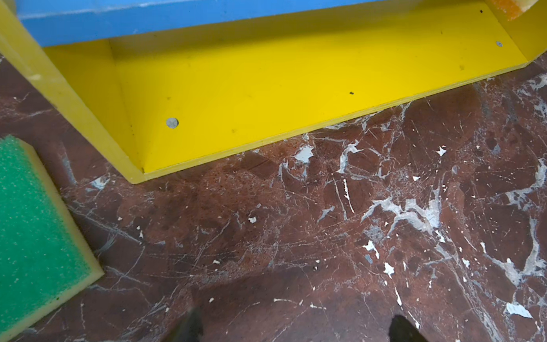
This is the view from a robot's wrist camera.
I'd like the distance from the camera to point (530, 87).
The camera is 33.8 cm from point (530, 87).

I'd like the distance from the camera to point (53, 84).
The camera is 12.1 cm from point (53, 84).

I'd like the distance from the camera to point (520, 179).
The camera is 27.9 cm from point (520, 179).

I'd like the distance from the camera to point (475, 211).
The camera is 25.7 cm from point (475, 211).

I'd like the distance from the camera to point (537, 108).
The camera is 32.6 cm from point (537, 108).

